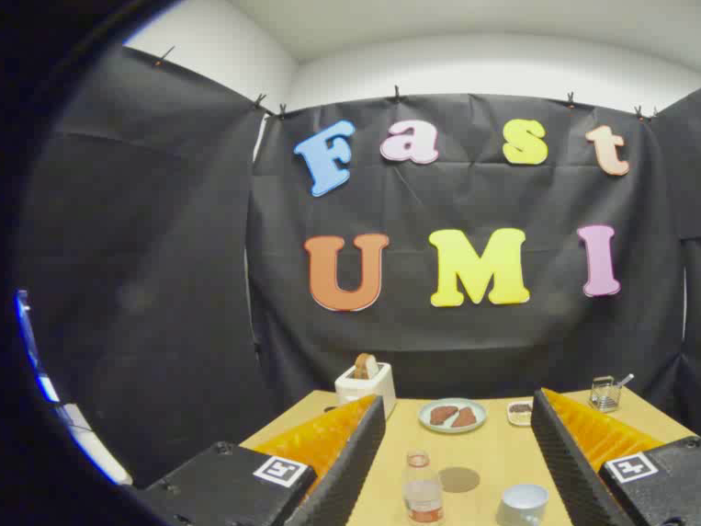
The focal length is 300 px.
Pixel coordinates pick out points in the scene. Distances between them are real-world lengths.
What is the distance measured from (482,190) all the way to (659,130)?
41.50 inches

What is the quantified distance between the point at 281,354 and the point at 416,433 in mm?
665

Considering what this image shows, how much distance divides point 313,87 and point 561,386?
6.923 feet

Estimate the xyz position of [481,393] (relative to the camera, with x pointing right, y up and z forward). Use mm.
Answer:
(427, -524, 882)

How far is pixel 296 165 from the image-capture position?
1268 mm

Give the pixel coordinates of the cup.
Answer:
(525, 508)

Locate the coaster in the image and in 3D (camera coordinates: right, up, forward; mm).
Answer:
(458, 479), at (164, -483, 413)

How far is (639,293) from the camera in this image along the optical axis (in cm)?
73.6

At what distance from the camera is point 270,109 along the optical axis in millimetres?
1379

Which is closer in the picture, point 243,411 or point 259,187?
point 243,411

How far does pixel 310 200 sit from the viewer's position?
121.1cm

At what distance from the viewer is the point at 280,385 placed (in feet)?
3.738

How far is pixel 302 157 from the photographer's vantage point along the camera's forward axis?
1.272 meters

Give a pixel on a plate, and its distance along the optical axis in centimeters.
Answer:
[453, 415], 71.7 centimeters

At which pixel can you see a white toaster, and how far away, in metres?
(366, 387), 0.726 metres

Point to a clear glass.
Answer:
(604,394)

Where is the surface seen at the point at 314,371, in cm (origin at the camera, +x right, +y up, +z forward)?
(-16.3, -46.4, 110.0)

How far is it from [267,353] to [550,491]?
110.4 centimetres

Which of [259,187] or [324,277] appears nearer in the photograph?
[324,277]

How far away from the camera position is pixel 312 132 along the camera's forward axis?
1.282m

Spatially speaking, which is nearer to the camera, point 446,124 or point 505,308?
point 505,308

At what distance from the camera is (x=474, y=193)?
40.30 inches

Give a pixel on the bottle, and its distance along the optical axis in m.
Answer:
(422, 490), 0.284 m
